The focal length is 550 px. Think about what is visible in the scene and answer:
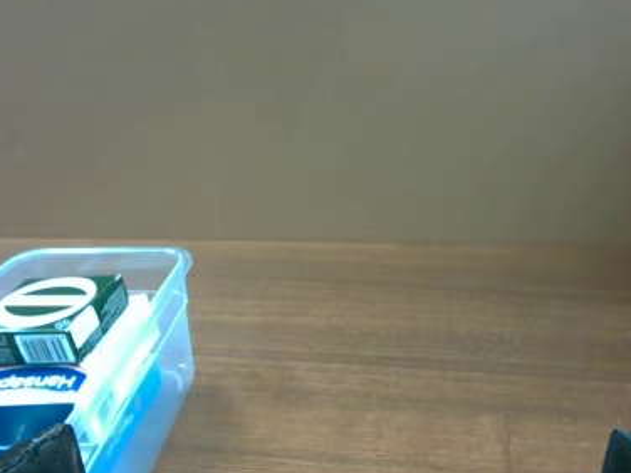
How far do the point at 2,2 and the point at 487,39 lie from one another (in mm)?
494

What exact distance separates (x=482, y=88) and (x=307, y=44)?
0.183 meters

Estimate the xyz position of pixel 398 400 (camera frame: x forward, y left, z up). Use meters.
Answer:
(0.382, -0.060, -0.117)

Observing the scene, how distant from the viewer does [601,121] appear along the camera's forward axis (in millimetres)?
544

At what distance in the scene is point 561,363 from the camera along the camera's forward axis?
1.337 ft

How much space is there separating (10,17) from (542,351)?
61.5cm

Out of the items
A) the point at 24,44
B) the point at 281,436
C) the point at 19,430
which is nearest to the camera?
the point at 19,430

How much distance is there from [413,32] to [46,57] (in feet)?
1.275

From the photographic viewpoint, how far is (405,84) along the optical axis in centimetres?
55.9

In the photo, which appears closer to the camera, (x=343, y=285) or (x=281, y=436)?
(x=281, y=436)

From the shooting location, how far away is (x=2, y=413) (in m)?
0.298

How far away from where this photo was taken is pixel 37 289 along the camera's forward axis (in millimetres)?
345

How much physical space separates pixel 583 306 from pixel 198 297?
1.188 feet

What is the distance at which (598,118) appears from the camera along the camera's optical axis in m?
0.543

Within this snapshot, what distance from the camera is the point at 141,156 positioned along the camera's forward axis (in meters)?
0.636

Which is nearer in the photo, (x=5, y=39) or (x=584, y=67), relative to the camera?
(x=584, y=67)

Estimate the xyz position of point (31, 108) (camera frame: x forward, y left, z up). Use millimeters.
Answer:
(632, 314, 142)

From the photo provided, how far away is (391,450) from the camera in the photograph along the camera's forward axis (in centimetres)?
33.8

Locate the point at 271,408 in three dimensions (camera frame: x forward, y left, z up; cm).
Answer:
(38.2, 3.1, -12.1)

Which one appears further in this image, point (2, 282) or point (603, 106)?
point (603, 106)

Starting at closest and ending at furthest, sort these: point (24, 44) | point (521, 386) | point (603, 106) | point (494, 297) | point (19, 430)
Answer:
point (19, 430)
point (521, 386)
point (494, 297)
point (603, 106)
point (24, 44)

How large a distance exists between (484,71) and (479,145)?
7.6 cm

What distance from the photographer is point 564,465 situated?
31.6 centimetres
